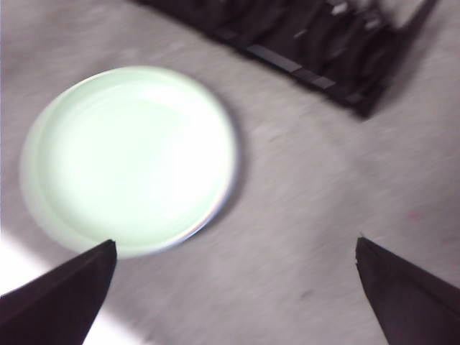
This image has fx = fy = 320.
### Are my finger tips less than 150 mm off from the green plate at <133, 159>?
No.

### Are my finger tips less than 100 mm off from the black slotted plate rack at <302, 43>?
No.

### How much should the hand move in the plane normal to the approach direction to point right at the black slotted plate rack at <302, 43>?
Right by 77 mm, up by 74 mm.

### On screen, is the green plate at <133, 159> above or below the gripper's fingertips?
Above.

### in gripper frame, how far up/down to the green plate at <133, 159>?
Down by 46 mm.

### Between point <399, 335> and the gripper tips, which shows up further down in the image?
Point <399, 335>.

